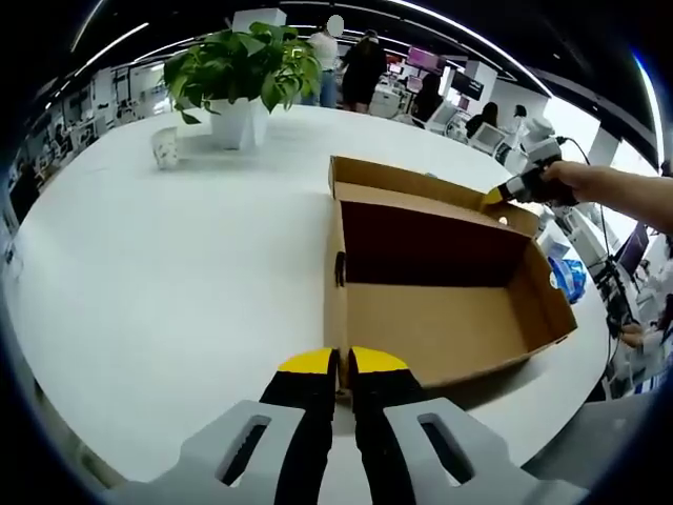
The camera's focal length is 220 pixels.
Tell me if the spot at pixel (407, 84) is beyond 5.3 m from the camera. Nope
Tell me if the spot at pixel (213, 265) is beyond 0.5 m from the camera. Nope
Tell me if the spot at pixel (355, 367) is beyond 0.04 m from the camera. Yep
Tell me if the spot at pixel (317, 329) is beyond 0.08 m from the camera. Yep
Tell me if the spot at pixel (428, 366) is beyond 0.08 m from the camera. Yep
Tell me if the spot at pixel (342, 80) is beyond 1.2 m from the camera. Yep
